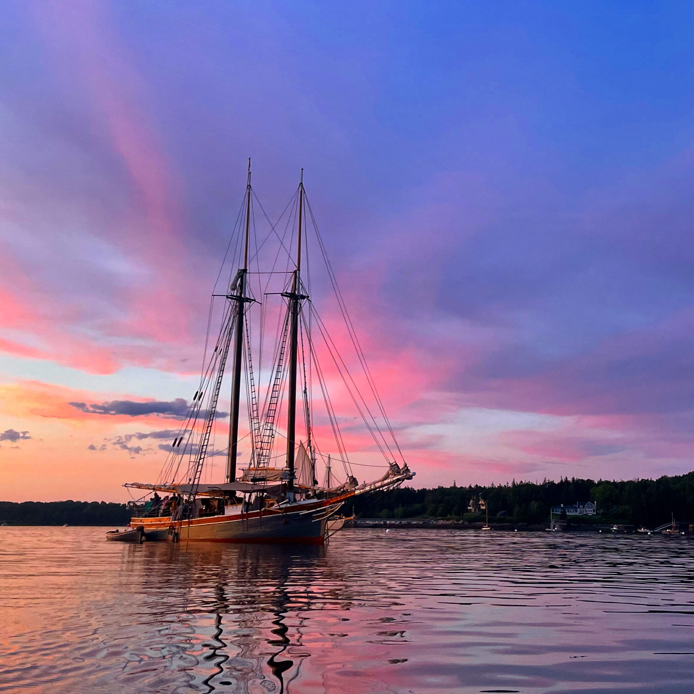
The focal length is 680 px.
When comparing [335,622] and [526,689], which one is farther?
[335,622]

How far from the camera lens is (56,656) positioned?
51.2 ft

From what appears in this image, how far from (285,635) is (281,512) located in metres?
56.3

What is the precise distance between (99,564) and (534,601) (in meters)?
36.3

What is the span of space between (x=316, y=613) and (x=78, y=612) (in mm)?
8017

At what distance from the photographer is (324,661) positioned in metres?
14.7

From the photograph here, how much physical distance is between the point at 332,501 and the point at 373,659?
60.1 metres

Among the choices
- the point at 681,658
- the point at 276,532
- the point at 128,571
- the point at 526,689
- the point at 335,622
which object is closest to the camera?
the point at 526,689

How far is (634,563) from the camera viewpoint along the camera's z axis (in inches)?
2207

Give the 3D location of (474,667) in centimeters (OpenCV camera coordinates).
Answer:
(268, 670, 1437)

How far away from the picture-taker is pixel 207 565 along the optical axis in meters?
47.4

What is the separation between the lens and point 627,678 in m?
13.3

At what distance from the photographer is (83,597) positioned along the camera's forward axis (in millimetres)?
28550

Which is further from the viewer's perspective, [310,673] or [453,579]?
[453,579]

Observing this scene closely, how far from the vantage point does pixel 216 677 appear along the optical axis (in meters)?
13.1

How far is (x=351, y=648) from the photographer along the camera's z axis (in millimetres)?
16215

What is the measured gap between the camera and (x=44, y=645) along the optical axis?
56.1ft

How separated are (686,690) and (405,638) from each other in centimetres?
734

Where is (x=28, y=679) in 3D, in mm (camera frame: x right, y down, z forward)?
(-5967, 6258, 13332)

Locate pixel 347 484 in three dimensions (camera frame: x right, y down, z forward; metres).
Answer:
(0.18, 15.42, 76.55)

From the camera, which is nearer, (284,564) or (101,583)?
(101,583)

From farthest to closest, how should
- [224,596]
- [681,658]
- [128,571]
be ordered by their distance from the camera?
[128,571] > [224,596] > [681,658]

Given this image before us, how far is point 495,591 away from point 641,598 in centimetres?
620
